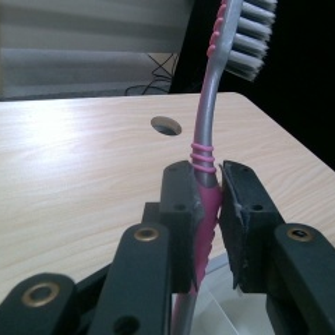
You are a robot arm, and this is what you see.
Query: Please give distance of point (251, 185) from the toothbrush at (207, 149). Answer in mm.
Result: Approximately 18 millimeters.
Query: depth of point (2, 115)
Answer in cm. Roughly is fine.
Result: Approximately 37 centimeters.
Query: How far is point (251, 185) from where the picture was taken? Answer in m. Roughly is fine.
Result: Approximately 0.09 meters.
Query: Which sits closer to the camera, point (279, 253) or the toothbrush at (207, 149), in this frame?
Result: Point (279, 253).
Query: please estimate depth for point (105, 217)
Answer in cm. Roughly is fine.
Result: Approximately 30 centimeters.
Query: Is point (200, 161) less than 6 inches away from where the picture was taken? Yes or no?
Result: Yes.
